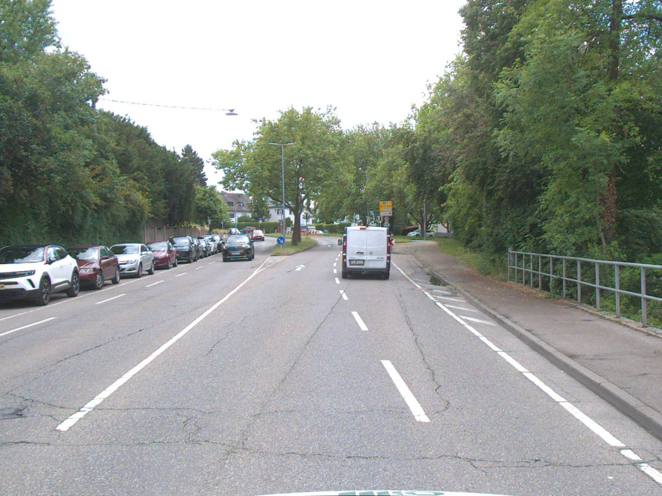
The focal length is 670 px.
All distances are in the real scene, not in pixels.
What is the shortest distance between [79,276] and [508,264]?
560 inches

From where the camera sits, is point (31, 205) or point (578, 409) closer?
point (578, 409)

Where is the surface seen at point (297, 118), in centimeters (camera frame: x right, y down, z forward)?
(-311, -1143, 6212)

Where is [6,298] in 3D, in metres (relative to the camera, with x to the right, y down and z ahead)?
(-7.73, 1.14, 16.27)

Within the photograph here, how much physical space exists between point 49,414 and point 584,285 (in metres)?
12.7

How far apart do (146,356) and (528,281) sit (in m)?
16.6

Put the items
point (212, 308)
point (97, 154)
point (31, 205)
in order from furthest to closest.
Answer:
1. point (97, 154)
2. point (31, 205)
3. point (212, 308)

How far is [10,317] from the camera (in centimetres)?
1465

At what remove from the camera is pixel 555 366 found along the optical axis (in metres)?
8.46

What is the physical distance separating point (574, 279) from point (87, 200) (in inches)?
817

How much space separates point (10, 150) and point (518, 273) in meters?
16.2

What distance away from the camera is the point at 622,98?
13.7 metres

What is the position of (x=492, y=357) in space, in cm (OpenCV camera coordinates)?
(219, 142, 901)

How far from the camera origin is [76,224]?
29.2 metres

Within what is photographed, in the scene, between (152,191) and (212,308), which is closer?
(212,308)

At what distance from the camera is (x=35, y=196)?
73.8 ft

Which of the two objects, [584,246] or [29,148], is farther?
[29,148]

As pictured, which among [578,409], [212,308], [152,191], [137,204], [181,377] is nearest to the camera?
[578,409]

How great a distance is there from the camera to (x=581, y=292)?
53.1ft

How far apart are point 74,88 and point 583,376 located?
85.7 ft

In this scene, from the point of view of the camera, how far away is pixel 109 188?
32.8m

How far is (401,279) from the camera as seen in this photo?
25.4m

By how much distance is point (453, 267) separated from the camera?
30797 mm
